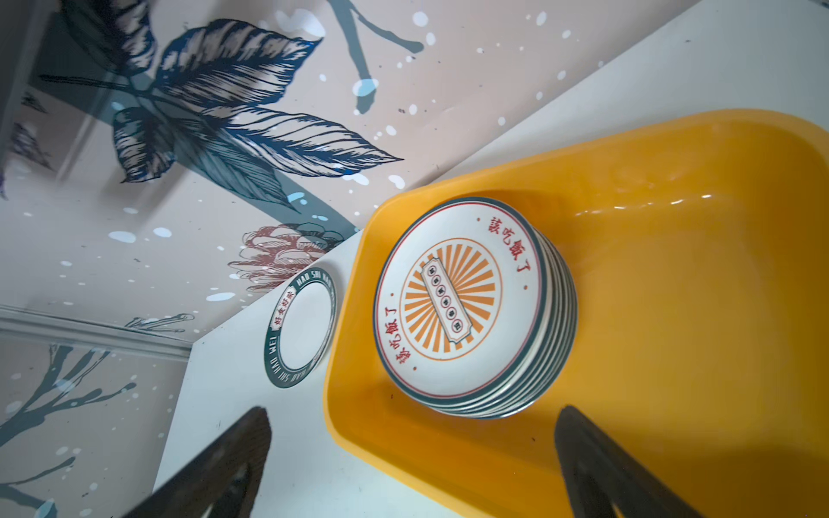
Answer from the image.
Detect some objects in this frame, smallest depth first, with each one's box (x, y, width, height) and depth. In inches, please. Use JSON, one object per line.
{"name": "yellow plastic tub", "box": [324, 111, 505, 407], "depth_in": 8.5}
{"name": "white round plate", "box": [264, 267, 72, 121], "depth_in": 18.7}

